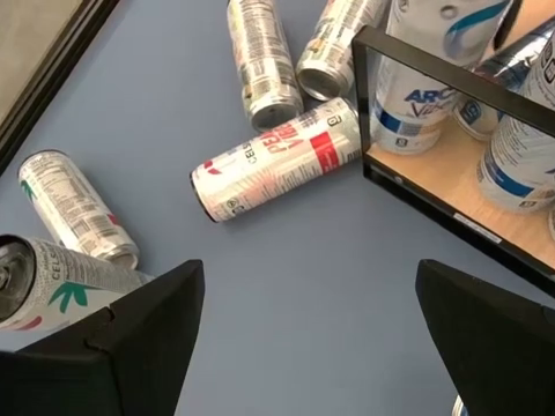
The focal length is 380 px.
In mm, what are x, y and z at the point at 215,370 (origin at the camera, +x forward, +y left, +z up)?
(327, 54, -143)

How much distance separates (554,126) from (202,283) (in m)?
0.153

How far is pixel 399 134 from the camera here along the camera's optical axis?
261mm

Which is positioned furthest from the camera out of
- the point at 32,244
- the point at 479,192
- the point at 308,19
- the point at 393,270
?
the point at 308,19

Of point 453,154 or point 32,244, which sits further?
point 453,154

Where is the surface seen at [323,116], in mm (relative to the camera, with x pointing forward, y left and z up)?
(321, -39, 78)

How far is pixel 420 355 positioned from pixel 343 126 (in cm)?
19.6

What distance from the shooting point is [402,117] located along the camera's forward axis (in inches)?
9.40

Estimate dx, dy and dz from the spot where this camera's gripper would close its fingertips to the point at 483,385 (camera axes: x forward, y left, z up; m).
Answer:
(-0.032, -0.033, -0.018)

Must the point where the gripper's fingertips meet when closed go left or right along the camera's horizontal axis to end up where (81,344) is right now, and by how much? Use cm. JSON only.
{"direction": "left", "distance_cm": 4.1}

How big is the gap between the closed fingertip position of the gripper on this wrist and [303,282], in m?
0.231

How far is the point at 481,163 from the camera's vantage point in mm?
276

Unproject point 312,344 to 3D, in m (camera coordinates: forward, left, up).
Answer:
(0.317, -0.030, -0.116)

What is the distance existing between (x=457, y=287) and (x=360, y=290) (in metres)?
0.244

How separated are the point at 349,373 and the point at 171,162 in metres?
0.274

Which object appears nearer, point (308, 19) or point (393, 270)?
point (393, 270)

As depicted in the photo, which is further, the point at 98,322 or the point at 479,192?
the point at 479,192

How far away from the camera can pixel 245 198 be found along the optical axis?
334 mm

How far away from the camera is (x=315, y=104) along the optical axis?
393 mm

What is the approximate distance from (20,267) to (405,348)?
27.9cm

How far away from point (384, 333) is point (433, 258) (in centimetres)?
7.6

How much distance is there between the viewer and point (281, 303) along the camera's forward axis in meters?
0.333

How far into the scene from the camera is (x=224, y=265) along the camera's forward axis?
0.357m

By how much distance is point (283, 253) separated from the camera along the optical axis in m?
0.347

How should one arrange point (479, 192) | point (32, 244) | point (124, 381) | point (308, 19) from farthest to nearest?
point (308, 19), point (479, 192), point (32, 244), point (124, 381)

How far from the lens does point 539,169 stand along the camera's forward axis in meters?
0.213

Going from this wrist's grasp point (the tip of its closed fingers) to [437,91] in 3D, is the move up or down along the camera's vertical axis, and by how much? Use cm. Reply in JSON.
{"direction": "up", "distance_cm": 8.4}
